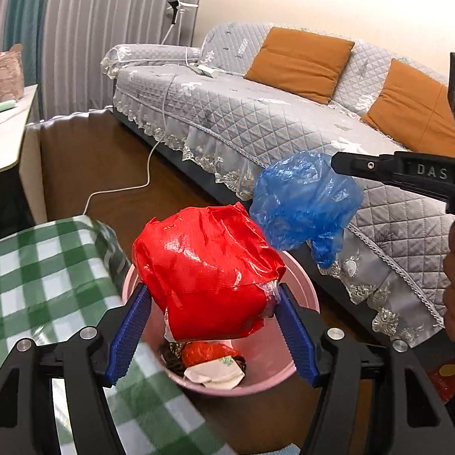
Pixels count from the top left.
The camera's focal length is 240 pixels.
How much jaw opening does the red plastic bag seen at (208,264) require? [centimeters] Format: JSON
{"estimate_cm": 6.0}
